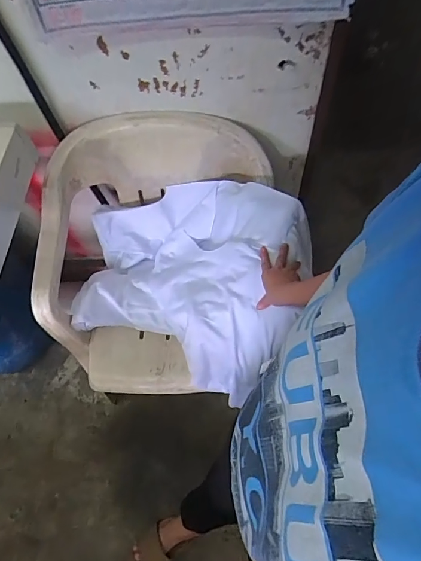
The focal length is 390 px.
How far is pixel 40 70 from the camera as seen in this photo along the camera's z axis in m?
0.786

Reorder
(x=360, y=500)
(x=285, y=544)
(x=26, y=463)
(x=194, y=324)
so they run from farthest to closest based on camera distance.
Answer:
(x=26, y=463) → (x=194, y=324) → (x=285, y=544) → (x=360, y=500)

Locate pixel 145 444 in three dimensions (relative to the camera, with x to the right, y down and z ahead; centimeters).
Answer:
(-18.8, 47.5, 111.8)

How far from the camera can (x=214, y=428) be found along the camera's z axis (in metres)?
1.130

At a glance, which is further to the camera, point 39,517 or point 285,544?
point 39,517

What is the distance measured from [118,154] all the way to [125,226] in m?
0.181

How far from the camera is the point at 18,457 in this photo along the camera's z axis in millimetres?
1237

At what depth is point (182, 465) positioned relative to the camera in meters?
1.131

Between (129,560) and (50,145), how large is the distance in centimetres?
112.8

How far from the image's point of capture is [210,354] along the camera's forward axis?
0.867 m

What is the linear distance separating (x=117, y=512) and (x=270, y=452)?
1024 mm

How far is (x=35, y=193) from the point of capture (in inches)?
42.91

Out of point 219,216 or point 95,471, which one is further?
point 95,471

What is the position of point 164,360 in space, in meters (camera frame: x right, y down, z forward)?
(-0.116, 0.199, 0.964)

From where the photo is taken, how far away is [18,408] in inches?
51.92

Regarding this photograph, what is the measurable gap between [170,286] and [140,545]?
740 mm

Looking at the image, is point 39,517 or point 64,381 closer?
point 39,517

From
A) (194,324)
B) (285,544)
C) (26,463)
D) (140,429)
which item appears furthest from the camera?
(26,463)

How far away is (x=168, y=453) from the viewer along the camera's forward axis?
1128 mm

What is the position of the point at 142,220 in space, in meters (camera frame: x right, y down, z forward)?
(-0.176, -0.154, 1.001)

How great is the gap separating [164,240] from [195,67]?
0.410 meters

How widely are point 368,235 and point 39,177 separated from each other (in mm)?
977

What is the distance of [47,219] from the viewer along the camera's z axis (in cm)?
89.0
